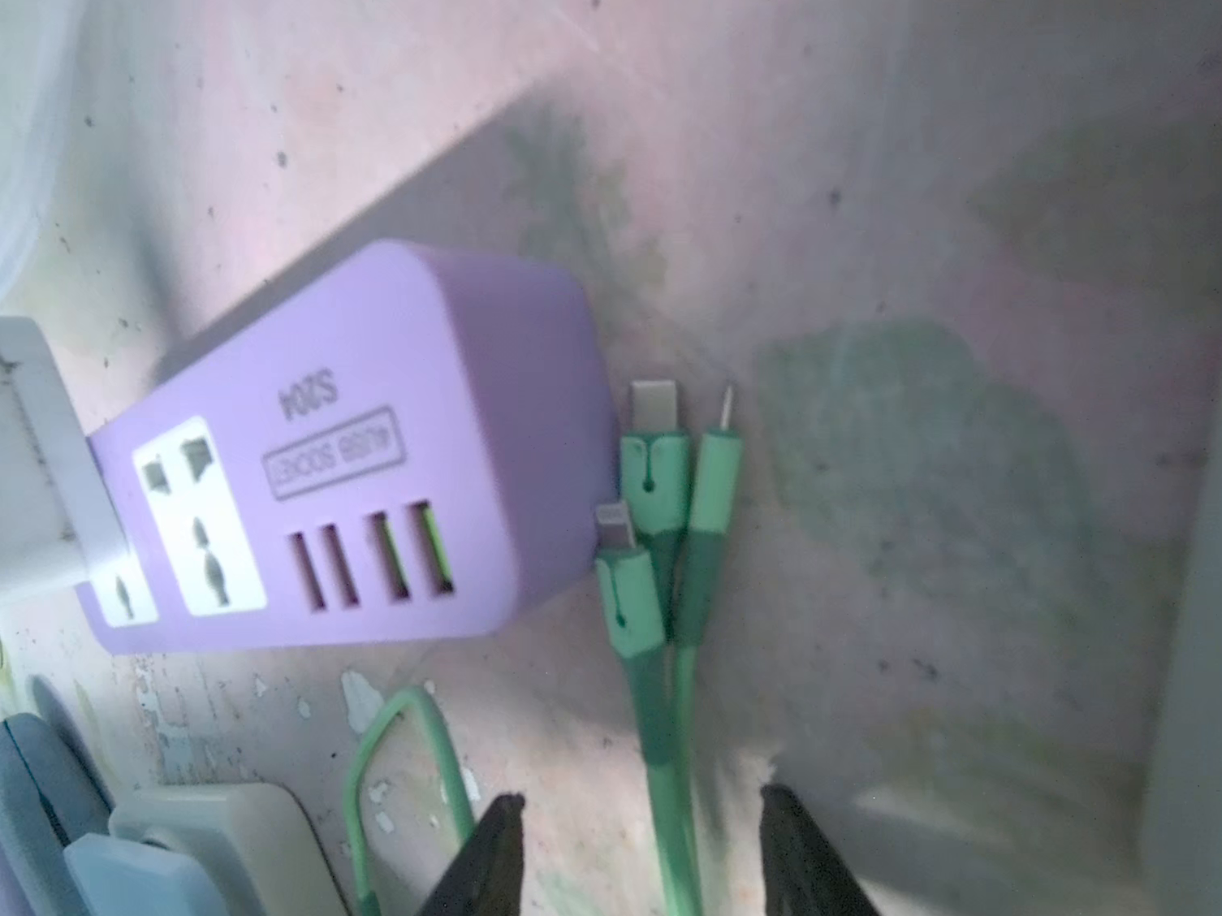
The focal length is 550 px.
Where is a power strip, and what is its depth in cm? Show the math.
Location: (359, 481)
Opposite edges: (335, 267), (355, 641)
Apparent span = √((355 - 335)² + (641 - 267)²) = 375 px
Actual span ≈ 5.1 cm
Distance = focal length × actual span / apparent span = 550 × 5.1 / 375 = 7.5 cm
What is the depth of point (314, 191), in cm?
11.3
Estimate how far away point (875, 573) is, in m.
0.078
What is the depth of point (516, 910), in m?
0.089
